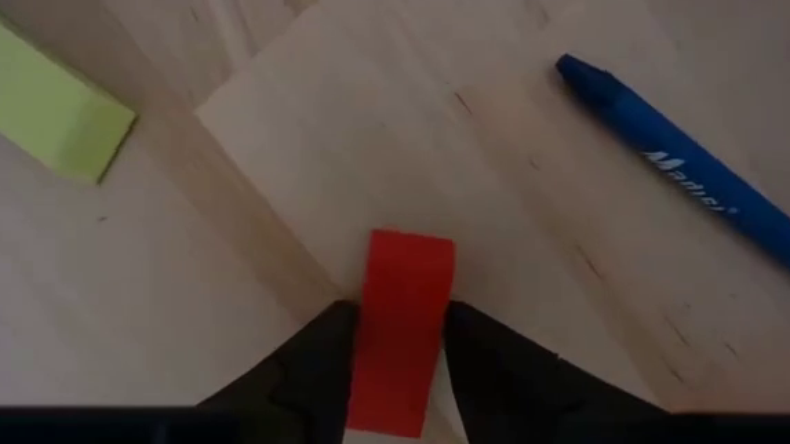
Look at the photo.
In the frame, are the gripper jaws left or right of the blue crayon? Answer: Left
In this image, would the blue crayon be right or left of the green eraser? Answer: Right
